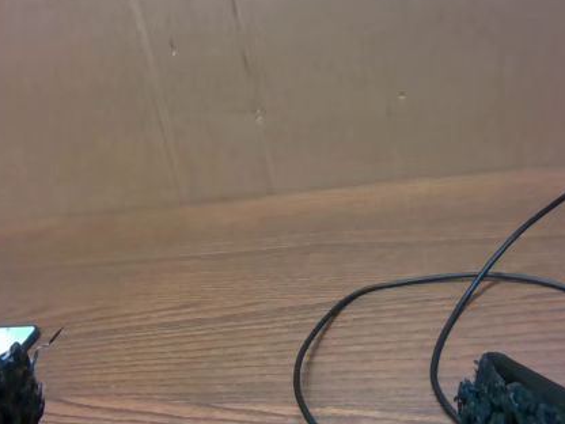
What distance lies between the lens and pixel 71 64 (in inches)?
24.91

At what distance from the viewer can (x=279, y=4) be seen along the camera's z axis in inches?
21.78

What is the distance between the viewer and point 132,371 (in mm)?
370

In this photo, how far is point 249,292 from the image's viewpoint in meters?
0.445

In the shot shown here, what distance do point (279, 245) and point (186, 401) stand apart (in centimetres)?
22.8

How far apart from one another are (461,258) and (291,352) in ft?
0.630

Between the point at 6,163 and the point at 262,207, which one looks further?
the point at 6,163

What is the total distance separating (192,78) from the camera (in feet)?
2.006

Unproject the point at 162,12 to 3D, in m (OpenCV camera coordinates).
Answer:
(-0.161, -0.267, 0.580)

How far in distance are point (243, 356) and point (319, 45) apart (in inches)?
15.65

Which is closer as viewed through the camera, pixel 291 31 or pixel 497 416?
pixel 497 416

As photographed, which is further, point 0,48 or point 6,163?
point 6,163

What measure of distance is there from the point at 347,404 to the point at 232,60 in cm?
45.7

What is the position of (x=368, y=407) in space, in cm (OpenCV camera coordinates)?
(5.8, 13.2, 30.0)

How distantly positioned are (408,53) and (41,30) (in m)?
0.515

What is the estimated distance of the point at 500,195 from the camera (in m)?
0.530

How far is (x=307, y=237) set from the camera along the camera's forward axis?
20.69 inches

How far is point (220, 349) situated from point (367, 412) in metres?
0.136

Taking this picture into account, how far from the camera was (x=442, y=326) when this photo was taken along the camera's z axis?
14.00 inches

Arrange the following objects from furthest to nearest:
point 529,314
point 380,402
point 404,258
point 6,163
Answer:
1. point 6,163
2. point 404,258
3. point 529,314
4. point 380,402

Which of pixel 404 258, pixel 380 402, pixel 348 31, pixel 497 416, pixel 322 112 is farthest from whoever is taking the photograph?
pixel 322 112

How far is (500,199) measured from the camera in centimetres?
52.0

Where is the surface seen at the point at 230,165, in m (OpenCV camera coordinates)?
(-0.079, -0.070, 0.657)
